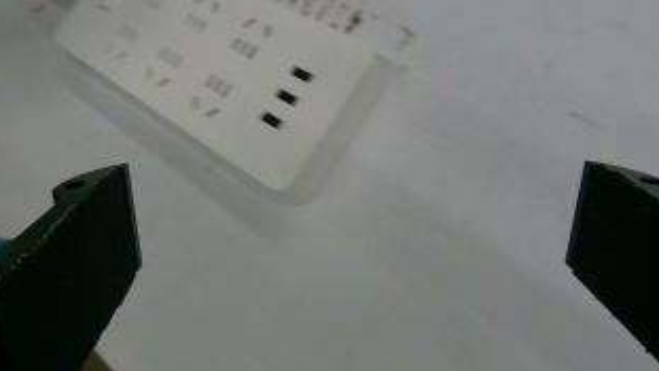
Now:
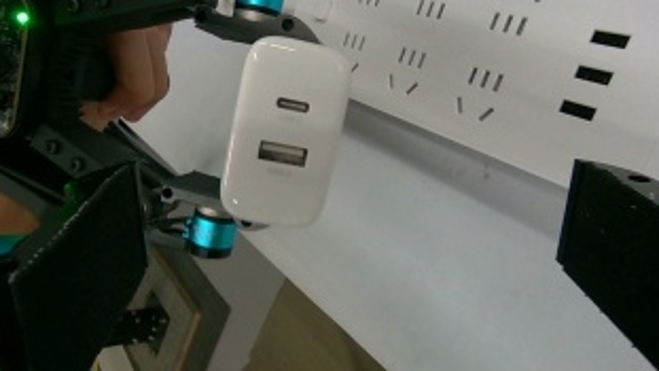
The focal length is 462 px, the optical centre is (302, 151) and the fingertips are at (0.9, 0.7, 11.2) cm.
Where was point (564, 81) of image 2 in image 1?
[269, 98]
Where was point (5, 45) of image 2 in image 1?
out of view
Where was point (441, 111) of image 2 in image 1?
[182, 105]
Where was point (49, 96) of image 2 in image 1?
out of view
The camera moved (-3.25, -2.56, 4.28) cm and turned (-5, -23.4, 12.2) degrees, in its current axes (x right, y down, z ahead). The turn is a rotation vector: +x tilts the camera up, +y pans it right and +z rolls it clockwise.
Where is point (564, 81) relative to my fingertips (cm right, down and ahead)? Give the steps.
In image 1: (269, 98)
Lens distortion: small
With the camera's turn undone = (269, 98) rotated by (5, 23.4, -12.2) degrees = (447, 40)
Shift in x = 447 - 564 = -117 px
Pixels from centre = 447 - 302 = 145 px
Depth = (focal length * move right - pixels from centre * move ahead) / shift = (462 * (-3.25) - 145 * 4.28) / (-117) = (-1501.5 - 620.6) / (-117) = -2122.1 / (-117) = 18.1 cm
Right of the camera = (x - centre x) * depth / focal length = (564 - 302) * 18.1 / 462 = 10.3 cm
Down from the camera = (y - centre y) * depth / focal length = (81 - 151) * 18.1 / 462 = -2.7 cm
Offset = (right, down, depth) - fingertips = (10.3, -2.7, 18.1) - (0.9, 0.7, 11.2) = (9.4, -3.4, 6.9) cm
Between the fingers? no
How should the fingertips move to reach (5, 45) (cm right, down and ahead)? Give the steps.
In image 1: out of view, so can't triangulate
Depth by eye ≈ 14.4 cm
Right of the camera = (x - centre x) * depth / focal length = (5 - 302) * 14.4 / 462 = -9.3 cm
Down from the camera = (y - centre y) * depth / focal length = (45 - 151) * 14.4 / 462 = -3.3 cm
Offset = (right, down, depth) - fingertips = (-9.3, -3.3, 14.4) - (0.9, 0.7, 11.2) = (-10.2, -4.0, 3.2) cm
Between the fingers? no
